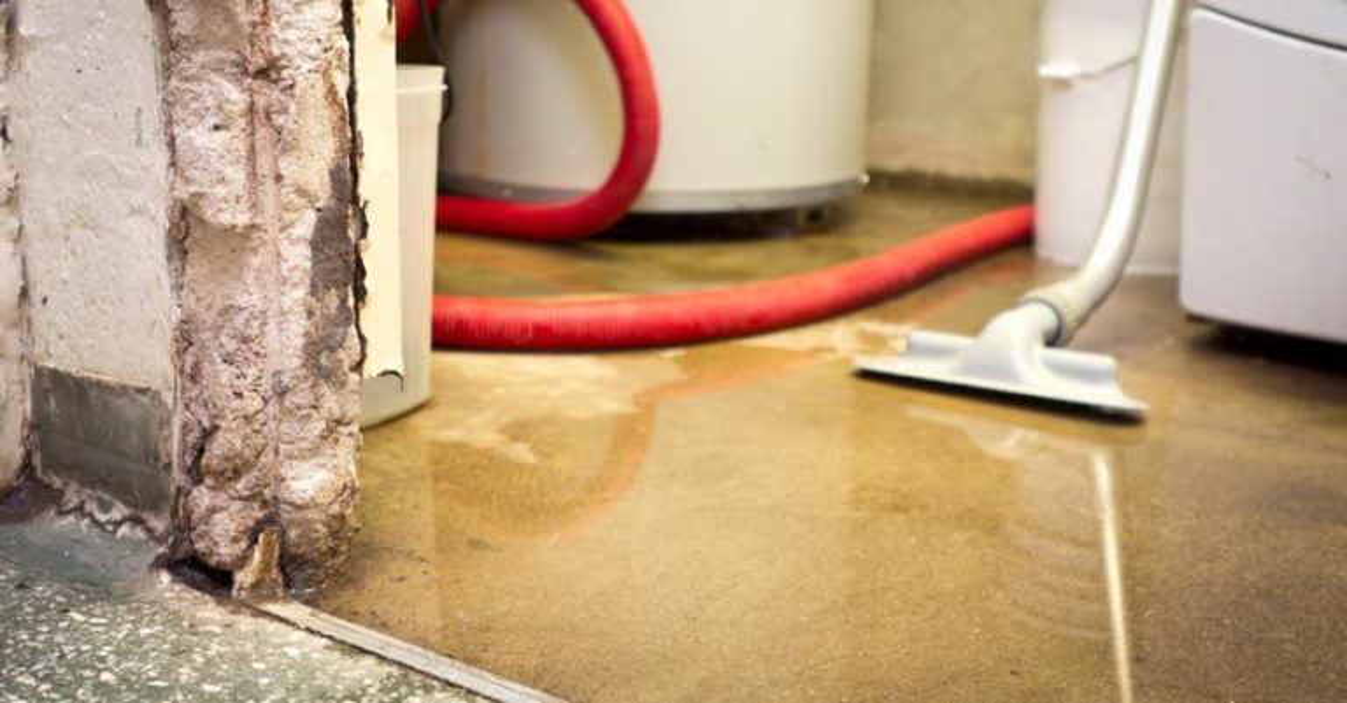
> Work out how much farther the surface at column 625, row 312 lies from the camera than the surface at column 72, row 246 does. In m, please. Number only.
0.72
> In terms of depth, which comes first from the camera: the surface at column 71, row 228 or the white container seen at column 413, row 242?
surface at column 71, row 228
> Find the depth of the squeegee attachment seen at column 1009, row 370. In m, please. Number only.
2.66
